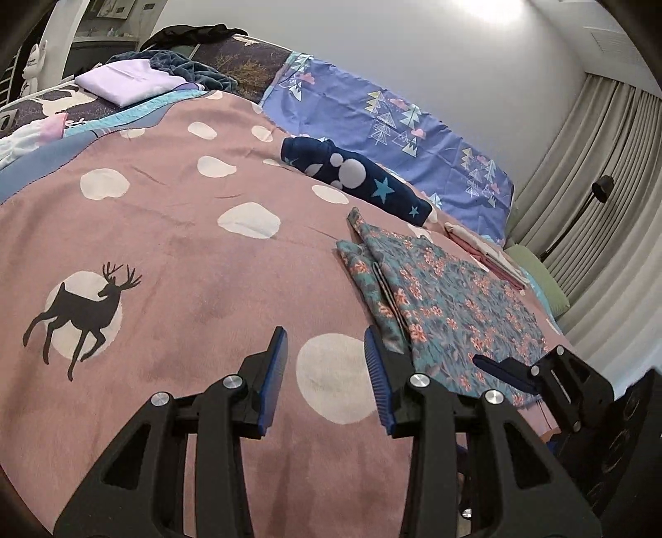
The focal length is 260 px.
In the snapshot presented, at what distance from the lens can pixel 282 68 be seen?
0.856m

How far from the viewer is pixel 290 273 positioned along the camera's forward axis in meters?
0.223

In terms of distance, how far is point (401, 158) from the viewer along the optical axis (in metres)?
1.063

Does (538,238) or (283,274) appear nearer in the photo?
(283,274)

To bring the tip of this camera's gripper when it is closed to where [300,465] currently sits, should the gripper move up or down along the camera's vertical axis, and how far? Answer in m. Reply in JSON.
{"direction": "down", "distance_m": 0.074}

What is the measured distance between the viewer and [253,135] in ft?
1.776

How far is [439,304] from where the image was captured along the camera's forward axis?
0.257 meters

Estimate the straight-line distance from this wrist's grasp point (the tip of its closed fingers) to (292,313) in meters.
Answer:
0.069

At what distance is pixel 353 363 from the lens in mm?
183

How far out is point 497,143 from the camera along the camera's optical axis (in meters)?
1.234

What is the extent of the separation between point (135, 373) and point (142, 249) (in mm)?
104

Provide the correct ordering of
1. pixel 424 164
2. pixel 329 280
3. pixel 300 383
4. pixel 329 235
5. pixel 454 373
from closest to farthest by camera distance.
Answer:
pixel 300 383
pixel 454 373
pixel 329 280
pixel 329 235
pixel 424 164

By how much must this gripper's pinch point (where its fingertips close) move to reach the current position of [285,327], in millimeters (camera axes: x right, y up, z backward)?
(-31, -7, -51)

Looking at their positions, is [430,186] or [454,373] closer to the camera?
[454,373]

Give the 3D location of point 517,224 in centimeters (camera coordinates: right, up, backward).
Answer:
(134.0, 31.8, -144.0)

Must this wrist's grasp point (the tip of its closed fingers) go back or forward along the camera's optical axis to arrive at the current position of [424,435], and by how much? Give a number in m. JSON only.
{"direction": "back", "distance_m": 0.077}

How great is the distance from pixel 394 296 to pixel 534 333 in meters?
0.353

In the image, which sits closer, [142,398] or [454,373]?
[142,398]

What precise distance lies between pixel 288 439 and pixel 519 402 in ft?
0.806

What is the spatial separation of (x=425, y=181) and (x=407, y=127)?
0.273 metres

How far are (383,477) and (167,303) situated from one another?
0.593 ft

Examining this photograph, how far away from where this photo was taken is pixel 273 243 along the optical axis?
0.239 metres

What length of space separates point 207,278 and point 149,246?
0.198ft

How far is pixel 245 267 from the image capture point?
0.660ft

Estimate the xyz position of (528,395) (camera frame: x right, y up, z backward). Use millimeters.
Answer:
(233, -147, -203)

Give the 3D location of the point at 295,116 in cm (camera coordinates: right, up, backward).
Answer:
(-13.6, 62.0, -90.1)

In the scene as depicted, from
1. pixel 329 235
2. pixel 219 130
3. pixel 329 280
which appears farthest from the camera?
pixel 219 130
